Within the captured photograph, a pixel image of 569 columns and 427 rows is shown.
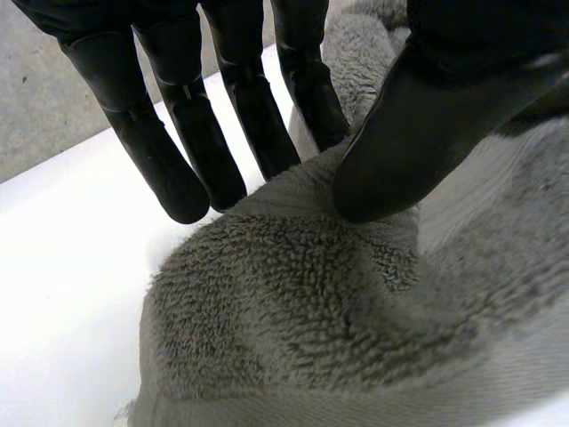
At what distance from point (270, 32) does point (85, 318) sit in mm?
531

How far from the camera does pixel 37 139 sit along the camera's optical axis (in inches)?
18.98

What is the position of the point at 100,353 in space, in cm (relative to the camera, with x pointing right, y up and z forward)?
(-12.7, -9.4, 23.8)

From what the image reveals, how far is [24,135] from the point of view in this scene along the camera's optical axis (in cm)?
47.3

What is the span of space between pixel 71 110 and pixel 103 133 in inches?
2.18

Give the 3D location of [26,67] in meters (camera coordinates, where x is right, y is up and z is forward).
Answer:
(-0.336, 0.194, 0.449)

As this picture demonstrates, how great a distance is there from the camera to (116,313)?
0.844 feet

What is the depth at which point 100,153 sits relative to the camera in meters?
0.436

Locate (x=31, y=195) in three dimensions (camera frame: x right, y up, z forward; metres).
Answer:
(-0.289, 0.024, 0.394)

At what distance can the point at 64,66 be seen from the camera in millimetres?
468

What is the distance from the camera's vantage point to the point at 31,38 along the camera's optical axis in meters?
0.441

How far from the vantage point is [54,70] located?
46.5 centimetres

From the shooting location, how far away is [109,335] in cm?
24.6

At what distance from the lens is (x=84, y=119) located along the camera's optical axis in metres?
0.503
